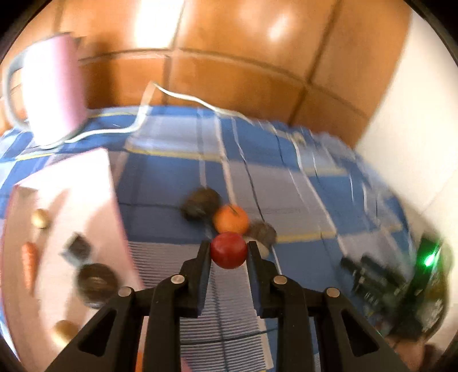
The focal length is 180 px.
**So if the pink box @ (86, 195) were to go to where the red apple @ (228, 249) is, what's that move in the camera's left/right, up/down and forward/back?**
right 18.8 centimetres; down 3.7 centimetres; back 7.5 centimetres

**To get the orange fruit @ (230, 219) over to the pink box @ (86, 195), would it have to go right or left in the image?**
left

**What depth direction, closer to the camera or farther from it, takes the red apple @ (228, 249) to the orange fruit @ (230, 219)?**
farther

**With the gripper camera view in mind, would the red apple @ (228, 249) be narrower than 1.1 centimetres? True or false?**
false

